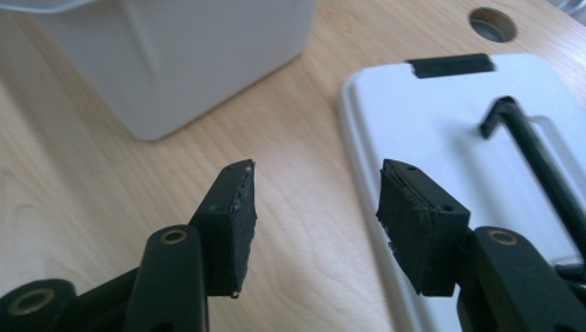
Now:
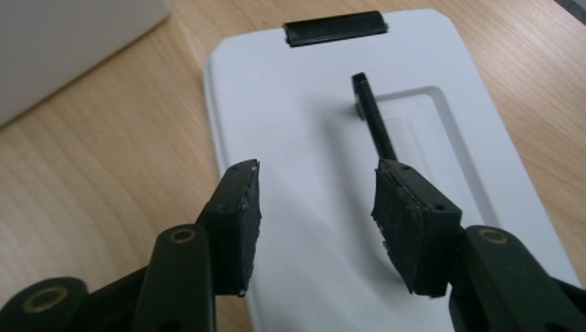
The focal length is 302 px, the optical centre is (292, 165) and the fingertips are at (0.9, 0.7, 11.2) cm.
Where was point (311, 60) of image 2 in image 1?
[438, 89]
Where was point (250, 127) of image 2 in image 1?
[394, 141]
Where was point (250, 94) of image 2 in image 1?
[391, 114]
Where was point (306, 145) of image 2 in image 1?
[442, 158]
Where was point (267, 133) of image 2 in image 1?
[408, 146]
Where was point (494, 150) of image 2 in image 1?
out of view
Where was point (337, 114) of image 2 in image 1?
[465, 134]
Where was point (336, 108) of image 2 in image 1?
[463, 129]
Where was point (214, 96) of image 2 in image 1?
[358, 113]
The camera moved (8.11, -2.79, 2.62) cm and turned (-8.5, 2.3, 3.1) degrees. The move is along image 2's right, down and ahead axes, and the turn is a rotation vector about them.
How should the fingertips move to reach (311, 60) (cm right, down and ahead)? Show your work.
Same point in image 1: (438, 89)
Lens distortion: small
With the camera's turn undone = (438, 89) rotated by (8.5, -2.3, -3.1) degrees = (425, 33)
Parallax in x = 425 − 311 = 114 px
Pixels from centre = 425 − 292 = 133 px
Depth = (focal length × move right − pixels from centre × move ahead) / parallax = (302 × 8.11 − 133 × 2.62) / 114 = (2449.22 − 348.46) / 114 = 2100.76 / 114 = 18.4 cm
Right of the camera = (x − centre x) × depth / focal length = (311 − 292) × 18.4 / 302 = 1.2 cm
Down from the camera = (y − centre y) × depth / focal length = (60 − 165) × 18.4 / 302 = -6.4 cm
From the fingertips = (right, down, depth) − fingertips = (1.2, -6.4, 18.4) − (0.9, 0.7, 11.2) = (0.3, -7.1, 7.2) cm
Would the fingertips close on that exact spot? no
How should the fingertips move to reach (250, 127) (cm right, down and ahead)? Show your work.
Same point in image 1: (394, 141)
Lens distortion: small
With the camera's turn undone = (394, 141) rotated by (8.5, -2.3, -3.1) degrees = (380, 90)
Parallax in x = 380 − 250 = 130 px
Pixels from centre = 380 − 292 = 88 px
Depth = (focal length × move right − pixels from centre × move ahead) / parallax = (302 × 8.11 − 88 × 2.62) / 130 = (2449.22 − 230.56) / 130 = 2218.66 / 130 = 17.1 cm
Right of the camera = (x − centre x) × depth / focal length = (250 − 292) × 17.1 / 302 = -2.4 cm
Down from the camera = (y − centre y) × depth / focal length = (127 − 165) × 17.1 / 302 = -2.2 cm
From the fingertips = (right, down, depth) − fingertips = (-2.4, -2.2, 17.1) − (0.9, 0.7, 11.2) = (-3.3, -2.9, 5.9) cm
Would the fingertips close on that exact spot? no
